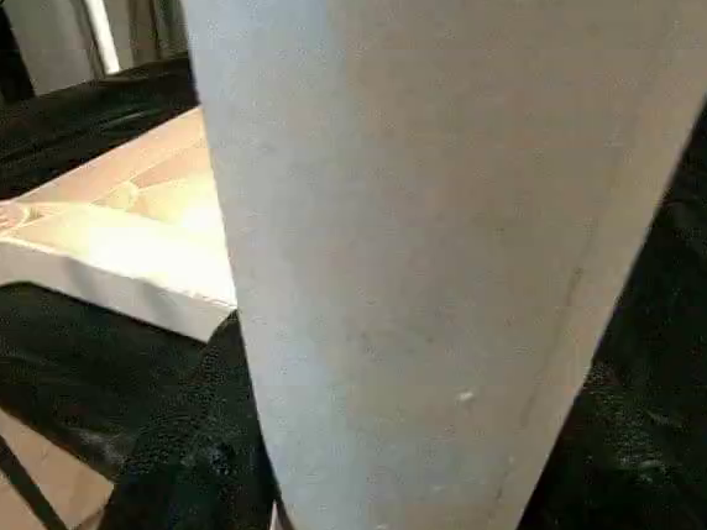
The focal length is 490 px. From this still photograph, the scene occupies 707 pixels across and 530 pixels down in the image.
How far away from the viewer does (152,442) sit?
0.065 m

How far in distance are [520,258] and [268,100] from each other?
2.7 centimetres

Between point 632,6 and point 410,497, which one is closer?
point 632,6

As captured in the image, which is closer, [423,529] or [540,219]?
[540,219]

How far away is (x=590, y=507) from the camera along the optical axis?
6.7 cm

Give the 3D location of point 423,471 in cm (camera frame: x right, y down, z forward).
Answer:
(0.9, 2.6, 6.0)

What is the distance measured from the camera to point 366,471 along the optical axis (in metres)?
0.061

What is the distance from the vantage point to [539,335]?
0.051 meters

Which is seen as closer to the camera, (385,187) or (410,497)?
(385,187)

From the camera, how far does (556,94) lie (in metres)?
0.038

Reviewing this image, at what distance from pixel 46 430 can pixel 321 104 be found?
28.2 cm

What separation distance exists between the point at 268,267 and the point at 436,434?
1.09 inches

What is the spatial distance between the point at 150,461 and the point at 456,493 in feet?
0.132

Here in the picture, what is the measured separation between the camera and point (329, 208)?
0.144 ft

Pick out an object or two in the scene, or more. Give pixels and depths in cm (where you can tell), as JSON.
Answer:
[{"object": "held leg", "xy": [444, 253], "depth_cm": 4.4}, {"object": "tabletop", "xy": [98, 236]}]

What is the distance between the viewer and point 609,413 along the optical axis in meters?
0.071

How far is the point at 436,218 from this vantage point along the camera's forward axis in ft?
0.140

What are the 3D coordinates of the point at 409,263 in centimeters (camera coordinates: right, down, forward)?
(0.5, 0.0, 4.5)
